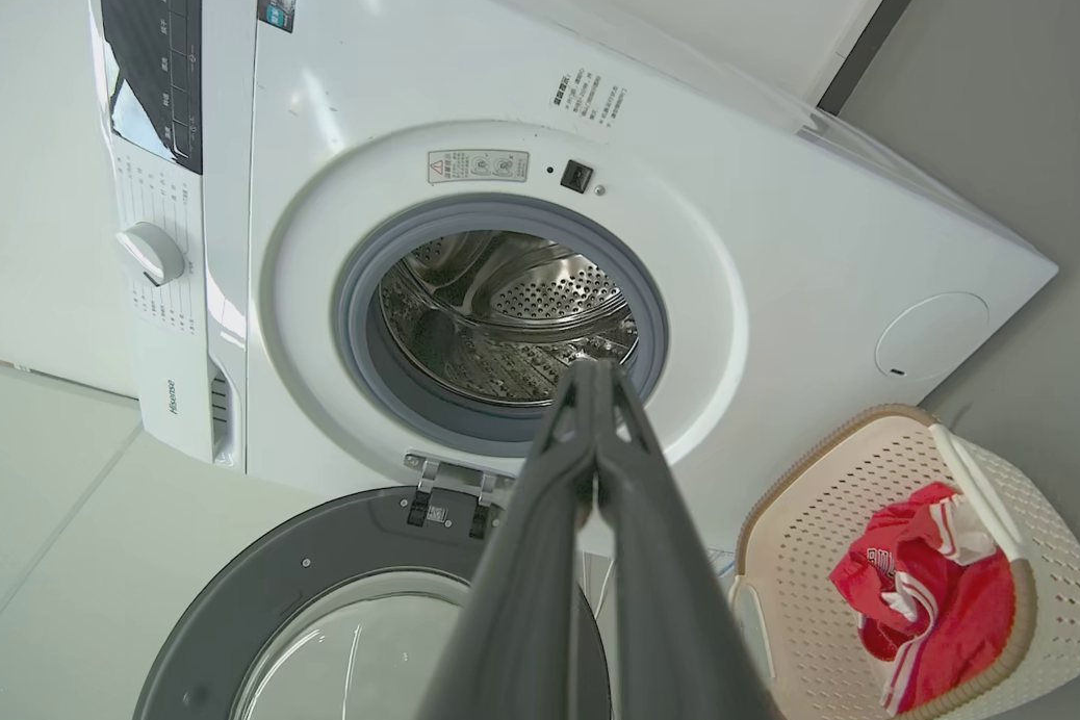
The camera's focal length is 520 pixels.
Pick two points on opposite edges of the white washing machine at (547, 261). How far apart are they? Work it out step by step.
Real span ≈ 86.1 cm
Edges: (123, 253), (1054, 271)
Span in the image = √((1054 − 123)² + (271 − 253)²) = 931 px
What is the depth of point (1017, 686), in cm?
35.9
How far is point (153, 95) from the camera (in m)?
0.387
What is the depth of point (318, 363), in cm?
55.8
